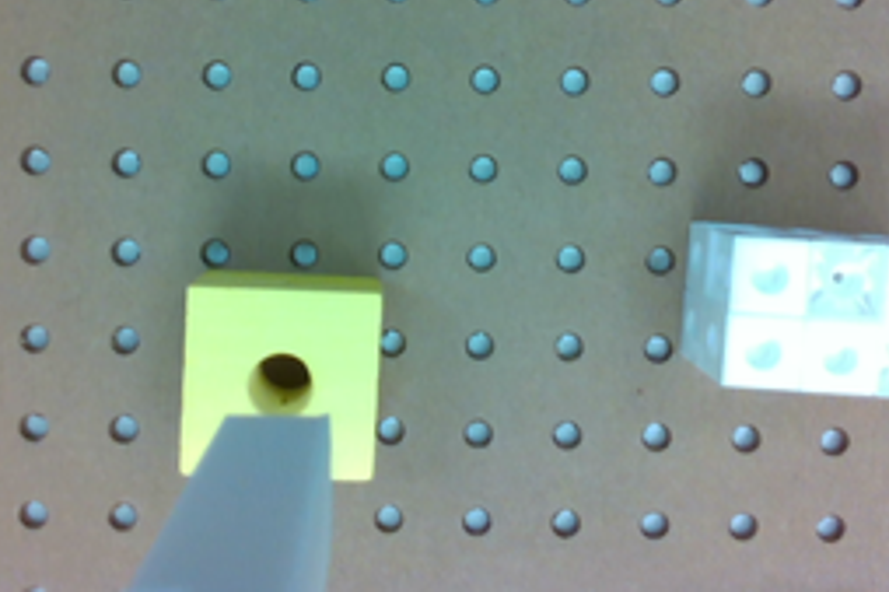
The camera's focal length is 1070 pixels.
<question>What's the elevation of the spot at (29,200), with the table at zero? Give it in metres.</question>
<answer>0.000 metres.</answer>
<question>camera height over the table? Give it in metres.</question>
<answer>0.300 metres.</answer>
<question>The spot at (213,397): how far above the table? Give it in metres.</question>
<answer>0.030 metres.</answer>
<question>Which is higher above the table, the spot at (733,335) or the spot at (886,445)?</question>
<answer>The spot at (733,335).</answer>
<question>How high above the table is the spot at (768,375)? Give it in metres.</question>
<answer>0.037 metres.</answer>
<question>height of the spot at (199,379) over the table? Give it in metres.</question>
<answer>0.031 metres.</answer>
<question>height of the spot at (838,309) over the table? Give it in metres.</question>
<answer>0.035 metres.</answer>
